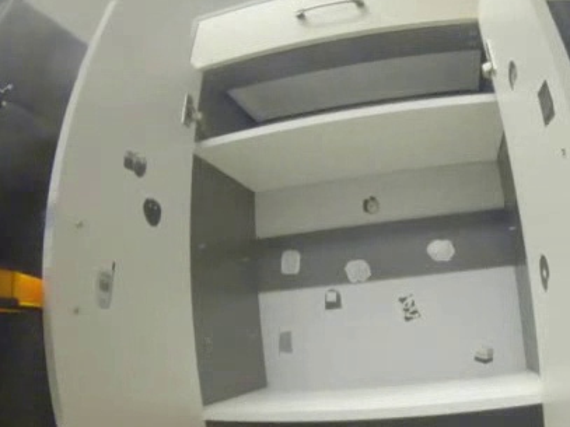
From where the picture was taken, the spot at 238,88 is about 0.832 m away.
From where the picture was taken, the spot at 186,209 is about 0.672 m away.
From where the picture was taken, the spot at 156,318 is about 0.548 m away.
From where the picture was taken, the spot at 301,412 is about 0.527 m away.
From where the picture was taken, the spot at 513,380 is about 0.555 m away.
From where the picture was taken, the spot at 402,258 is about 0.838 m away.
